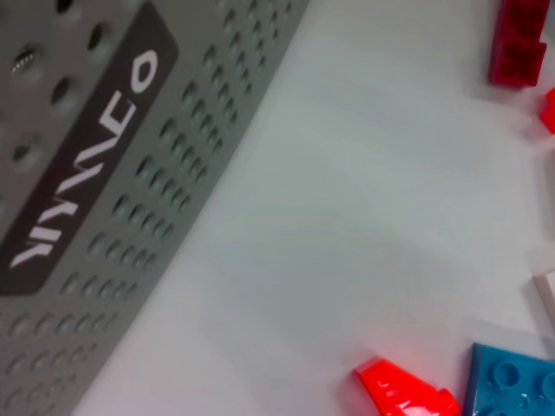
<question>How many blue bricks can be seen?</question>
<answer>Just one</answer>
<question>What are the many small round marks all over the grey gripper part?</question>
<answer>Holes</answer>
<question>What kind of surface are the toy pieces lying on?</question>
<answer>They are lying on a plain, smooth white surface.</answer>
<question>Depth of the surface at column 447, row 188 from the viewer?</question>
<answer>roughly 198 mm</answer>
